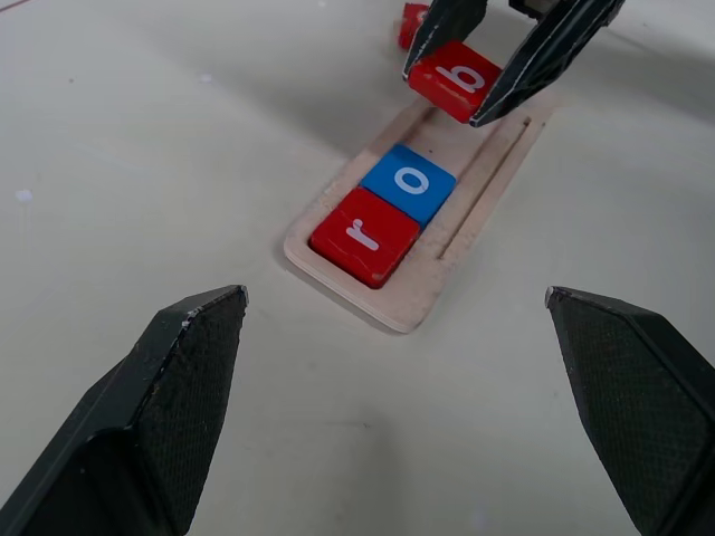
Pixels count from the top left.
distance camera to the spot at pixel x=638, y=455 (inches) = 2.8
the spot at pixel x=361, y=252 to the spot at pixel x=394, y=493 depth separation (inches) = 1.3
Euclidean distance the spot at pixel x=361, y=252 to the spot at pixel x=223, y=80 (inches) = 4.6
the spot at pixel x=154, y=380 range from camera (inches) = 2.4
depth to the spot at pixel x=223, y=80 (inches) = 8.2
